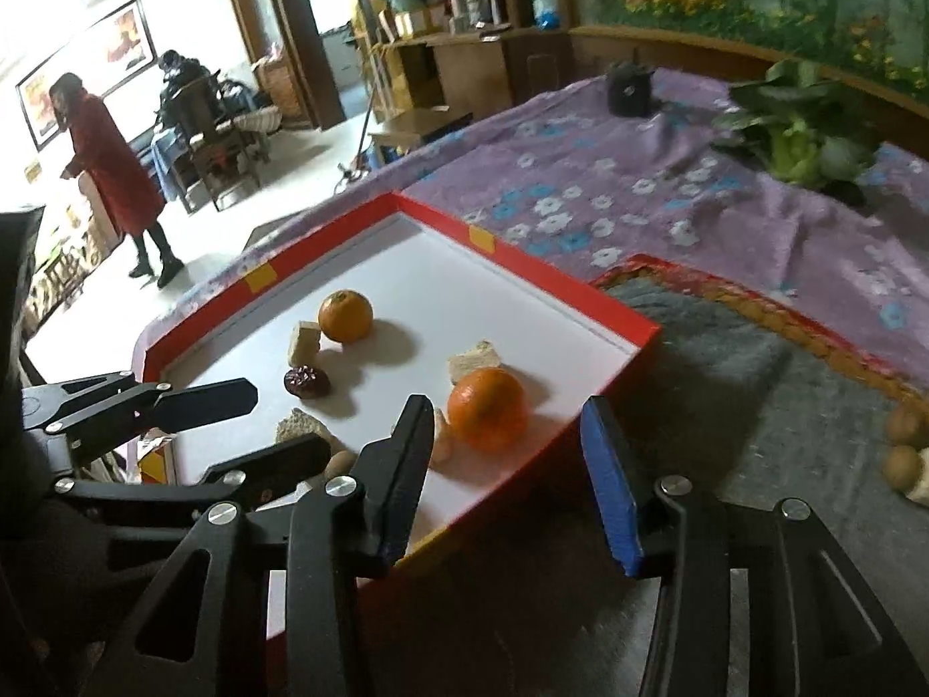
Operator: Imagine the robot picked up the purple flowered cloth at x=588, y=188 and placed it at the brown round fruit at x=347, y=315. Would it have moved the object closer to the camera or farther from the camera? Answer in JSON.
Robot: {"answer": "closer"}
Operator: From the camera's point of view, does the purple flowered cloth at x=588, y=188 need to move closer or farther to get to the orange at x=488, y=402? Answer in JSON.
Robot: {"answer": "closer"}
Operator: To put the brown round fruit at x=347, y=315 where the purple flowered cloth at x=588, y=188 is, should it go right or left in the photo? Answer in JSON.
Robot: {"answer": "right"}
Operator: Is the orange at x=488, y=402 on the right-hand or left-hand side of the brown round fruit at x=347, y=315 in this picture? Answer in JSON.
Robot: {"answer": "right"}
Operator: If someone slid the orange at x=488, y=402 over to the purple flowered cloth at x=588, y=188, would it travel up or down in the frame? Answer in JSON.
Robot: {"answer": "up"}
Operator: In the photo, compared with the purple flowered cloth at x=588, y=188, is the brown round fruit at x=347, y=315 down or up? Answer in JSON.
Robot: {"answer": "down"}
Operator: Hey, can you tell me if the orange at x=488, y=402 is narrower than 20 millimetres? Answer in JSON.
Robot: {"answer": false}
